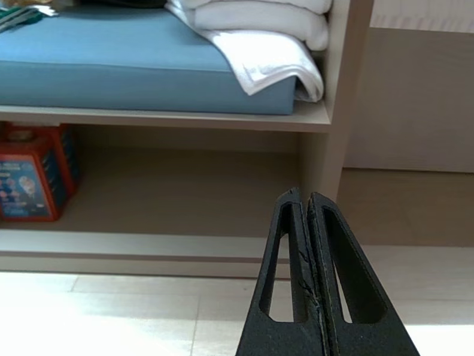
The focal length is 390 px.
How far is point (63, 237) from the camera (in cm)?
94.3
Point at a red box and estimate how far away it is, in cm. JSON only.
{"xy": [19, 165], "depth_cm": 87.6}
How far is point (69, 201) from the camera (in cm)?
104.2
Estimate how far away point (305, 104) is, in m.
0.76
